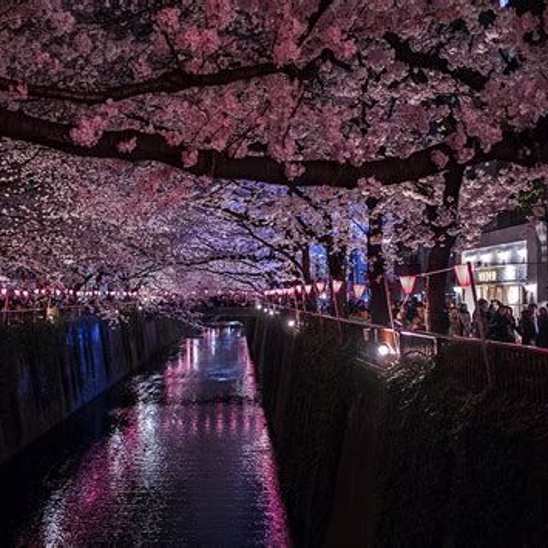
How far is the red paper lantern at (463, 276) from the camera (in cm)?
1155.5
